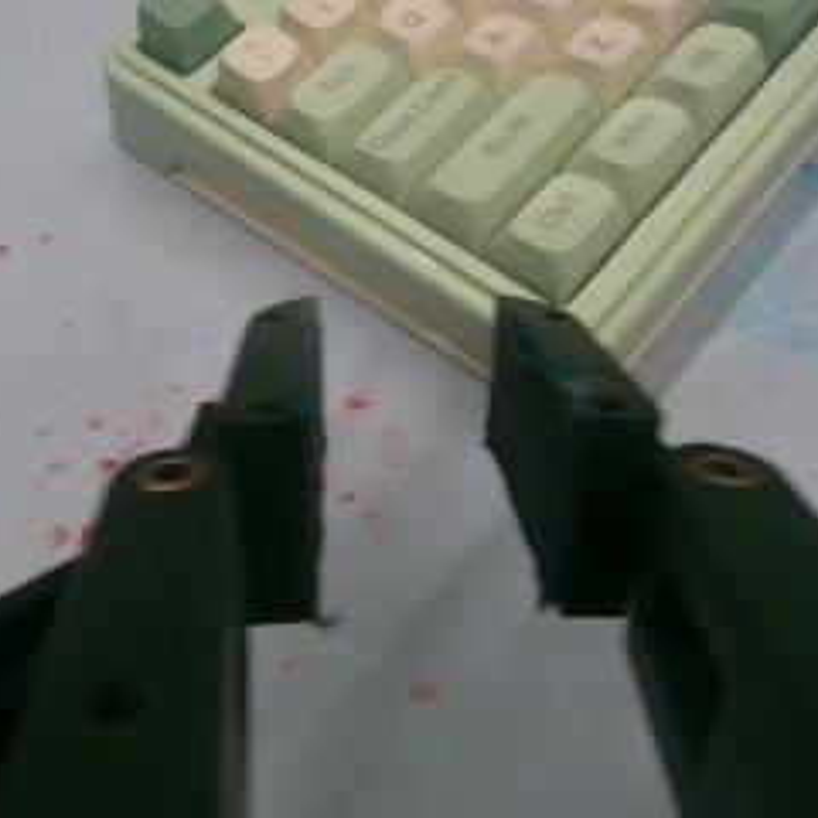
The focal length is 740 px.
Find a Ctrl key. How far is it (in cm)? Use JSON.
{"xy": [567, 230], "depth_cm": 13.0}
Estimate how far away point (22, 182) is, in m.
0.205
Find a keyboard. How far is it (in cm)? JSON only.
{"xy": [475, 148], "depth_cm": 14.1}
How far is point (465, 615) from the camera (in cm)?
13.1
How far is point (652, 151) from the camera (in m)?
0.134
